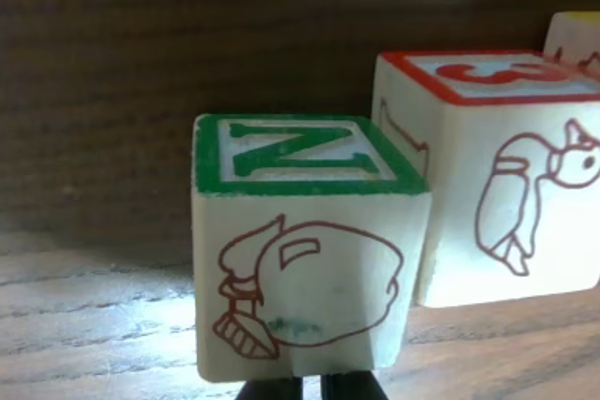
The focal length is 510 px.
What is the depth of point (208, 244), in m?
0.061
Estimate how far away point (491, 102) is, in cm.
6.2
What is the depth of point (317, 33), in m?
0.082
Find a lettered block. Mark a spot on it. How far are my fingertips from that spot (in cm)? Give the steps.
Where the fingertips would meet: at (306, 361), depth ≈ 9.5 cm
Lettered block: at (310, 191), depth ≈ 6.0 cm
Forward = object depth − fingertip depth = 6.0 − 9.5 = -3.5 cm
Right of the fingertips ≈ 0.1 cm
Down from the fingertips ≈ -3.3 cm
Total distance = √(forward² + right² + down²) = √((-3.5)² + 0.1² + (-3.3)²) = 4.8 cm
